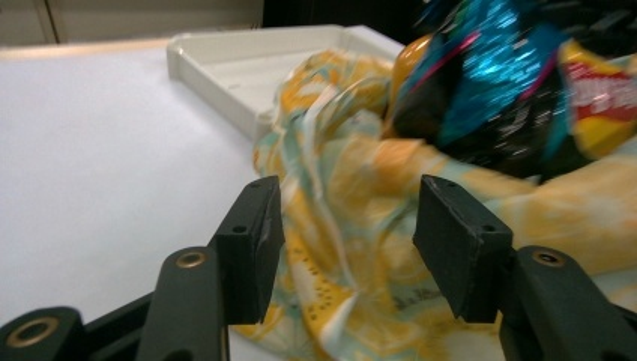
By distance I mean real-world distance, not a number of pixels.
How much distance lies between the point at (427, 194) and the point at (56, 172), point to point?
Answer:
Approximately 10.6 inches.
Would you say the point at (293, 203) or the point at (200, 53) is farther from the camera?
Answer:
The point at (200, 53) is further.
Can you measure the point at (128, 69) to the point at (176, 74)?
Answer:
It comes to 2.1 inches.
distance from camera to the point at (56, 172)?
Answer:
Its depth is about 9.4 inches.
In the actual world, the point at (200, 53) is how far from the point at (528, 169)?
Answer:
It's about 15.4 inches.
